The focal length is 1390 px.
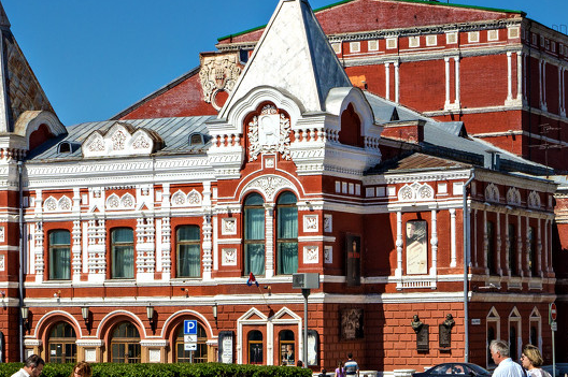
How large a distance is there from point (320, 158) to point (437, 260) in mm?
6472

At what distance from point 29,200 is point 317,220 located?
15.1m

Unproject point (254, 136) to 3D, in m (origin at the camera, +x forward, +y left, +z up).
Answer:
(58.00, 1.23, 2.14)

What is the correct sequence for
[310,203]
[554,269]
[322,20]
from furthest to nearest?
[322,20] → [554,269] → [310,203]

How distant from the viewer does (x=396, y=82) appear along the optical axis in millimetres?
76997

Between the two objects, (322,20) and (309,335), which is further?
(322,20)

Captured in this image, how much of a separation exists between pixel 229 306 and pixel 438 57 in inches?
956

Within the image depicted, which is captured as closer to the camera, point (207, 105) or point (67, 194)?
point (67, 194)

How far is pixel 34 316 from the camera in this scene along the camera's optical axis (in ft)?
207

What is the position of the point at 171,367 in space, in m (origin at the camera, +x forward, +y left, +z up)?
(35.58, 2.88, -4.60)

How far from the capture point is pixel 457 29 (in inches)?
2965

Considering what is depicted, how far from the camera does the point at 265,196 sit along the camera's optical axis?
5738cm

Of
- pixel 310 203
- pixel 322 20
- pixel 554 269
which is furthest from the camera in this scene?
pixel 322 20

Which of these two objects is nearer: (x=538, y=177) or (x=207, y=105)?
(x=538, y=177)

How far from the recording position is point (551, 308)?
63.8 metres

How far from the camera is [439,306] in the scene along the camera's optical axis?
57144 millimetres

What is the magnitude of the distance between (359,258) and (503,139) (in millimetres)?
18713

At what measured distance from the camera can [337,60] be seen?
60.1 m

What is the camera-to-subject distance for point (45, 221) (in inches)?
2492

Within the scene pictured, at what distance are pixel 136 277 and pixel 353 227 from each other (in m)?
10.2

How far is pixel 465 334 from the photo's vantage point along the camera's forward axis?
184 feet

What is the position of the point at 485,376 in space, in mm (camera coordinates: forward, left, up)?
(48447, -7058, -6584)

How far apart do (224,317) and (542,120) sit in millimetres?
26675
